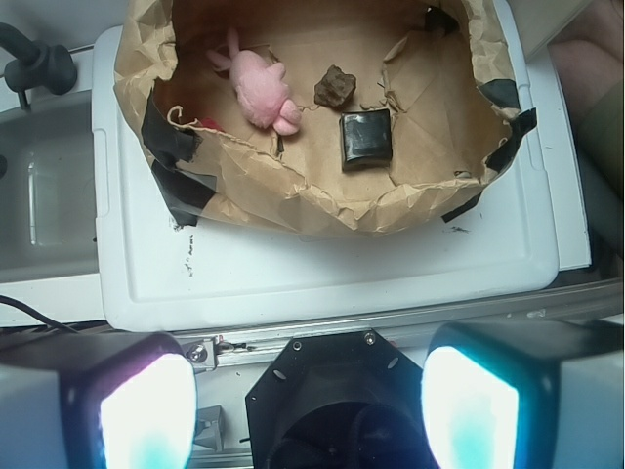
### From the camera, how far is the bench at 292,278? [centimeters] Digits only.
28

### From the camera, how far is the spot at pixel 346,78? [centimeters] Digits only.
26

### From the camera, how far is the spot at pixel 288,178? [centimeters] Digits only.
17

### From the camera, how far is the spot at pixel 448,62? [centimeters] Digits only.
28

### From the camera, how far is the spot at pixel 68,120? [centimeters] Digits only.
30

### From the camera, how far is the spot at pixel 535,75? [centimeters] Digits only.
29

